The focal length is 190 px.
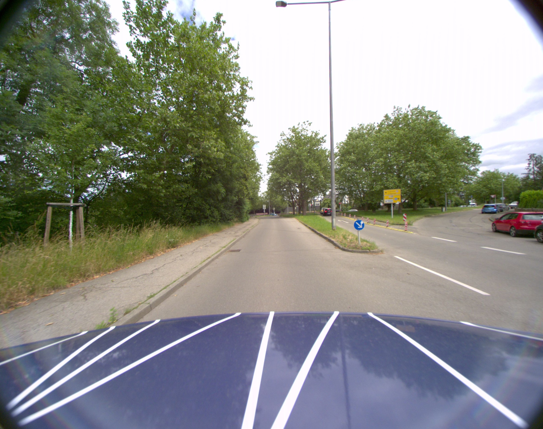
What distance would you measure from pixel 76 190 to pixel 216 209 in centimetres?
888

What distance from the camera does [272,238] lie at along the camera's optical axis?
11.5m

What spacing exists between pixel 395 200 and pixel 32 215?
32.4 metres

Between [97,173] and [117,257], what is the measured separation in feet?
10.2

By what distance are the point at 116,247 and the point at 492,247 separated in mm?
15016

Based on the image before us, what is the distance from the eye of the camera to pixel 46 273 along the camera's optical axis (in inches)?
135

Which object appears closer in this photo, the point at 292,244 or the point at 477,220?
the point at 292,244

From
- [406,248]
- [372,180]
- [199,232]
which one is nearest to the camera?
[406,248]

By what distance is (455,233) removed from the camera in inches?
538

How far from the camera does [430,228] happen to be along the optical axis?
17359 millimetres

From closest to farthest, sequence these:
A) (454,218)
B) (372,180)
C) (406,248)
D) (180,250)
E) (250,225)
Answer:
1. (180,250)
2. (406,248)
3. (250,225)
4. (454,218)
5. (372,180)

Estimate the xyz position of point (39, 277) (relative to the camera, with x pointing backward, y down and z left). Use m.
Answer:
(-3.60, 1.14, 4.40)

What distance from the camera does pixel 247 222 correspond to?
25.1m

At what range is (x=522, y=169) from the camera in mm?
28354

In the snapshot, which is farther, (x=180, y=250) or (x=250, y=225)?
(x=250, y=225)

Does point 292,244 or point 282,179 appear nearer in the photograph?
point 292,244

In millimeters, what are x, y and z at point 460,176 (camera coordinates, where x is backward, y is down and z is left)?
(-33686, -7048, -33210)

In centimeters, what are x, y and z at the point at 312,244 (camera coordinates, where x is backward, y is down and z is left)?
(-929, 135, -193)

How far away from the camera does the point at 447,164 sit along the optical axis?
27700 mm

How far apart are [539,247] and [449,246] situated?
12.7ft

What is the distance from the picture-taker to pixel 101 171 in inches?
255

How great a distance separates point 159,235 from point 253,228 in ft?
34.3

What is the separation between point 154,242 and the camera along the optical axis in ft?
21.6
